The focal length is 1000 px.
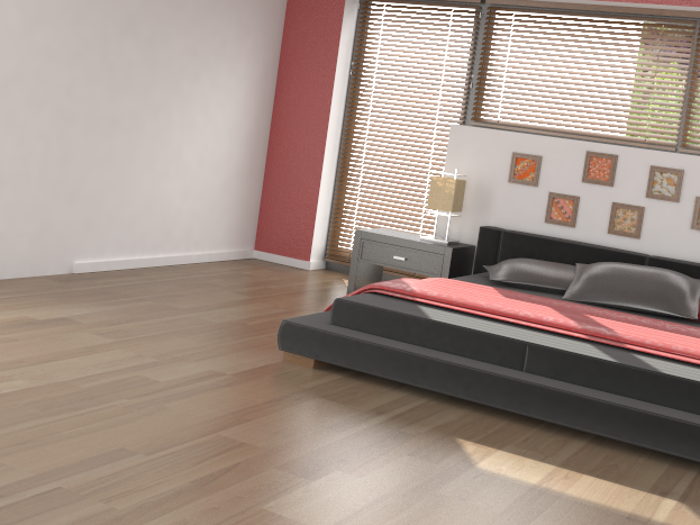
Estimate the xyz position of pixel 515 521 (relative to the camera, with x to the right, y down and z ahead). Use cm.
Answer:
(49, 76, 298)

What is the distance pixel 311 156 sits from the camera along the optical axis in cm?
732

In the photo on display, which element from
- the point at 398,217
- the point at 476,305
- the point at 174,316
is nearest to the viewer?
the point at 476,305

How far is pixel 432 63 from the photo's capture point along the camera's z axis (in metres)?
7.02

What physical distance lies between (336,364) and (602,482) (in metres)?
1.35

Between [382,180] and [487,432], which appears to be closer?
[487,432]

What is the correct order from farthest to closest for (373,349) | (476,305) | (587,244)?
(587,244)
(476,305)
(373,349)

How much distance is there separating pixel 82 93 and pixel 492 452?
3382 millimetres

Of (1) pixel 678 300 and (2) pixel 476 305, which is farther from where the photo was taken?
(1) pixel 678 300

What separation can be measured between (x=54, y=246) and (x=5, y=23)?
4.32ft

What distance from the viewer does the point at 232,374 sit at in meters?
4.17

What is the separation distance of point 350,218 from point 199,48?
5.56 ft

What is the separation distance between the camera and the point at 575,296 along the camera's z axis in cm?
546

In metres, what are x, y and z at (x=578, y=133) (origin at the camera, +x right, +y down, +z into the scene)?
(1.51, -0.86, 6.54)

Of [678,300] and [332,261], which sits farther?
[332,261]

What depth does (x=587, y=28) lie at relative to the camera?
654 centimetres

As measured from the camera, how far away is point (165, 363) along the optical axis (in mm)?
4207

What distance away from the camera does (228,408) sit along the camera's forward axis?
370 cm

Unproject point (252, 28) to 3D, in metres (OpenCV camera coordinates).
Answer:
(-0.70, -1.67, 7.04)

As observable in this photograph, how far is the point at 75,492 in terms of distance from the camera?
9.03 ft

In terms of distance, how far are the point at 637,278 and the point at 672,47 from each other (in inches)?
68.3

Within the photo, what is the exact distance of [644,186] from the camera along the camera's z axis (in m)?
6.09

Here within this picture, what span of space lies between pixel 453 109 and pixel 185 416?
13.2 ft
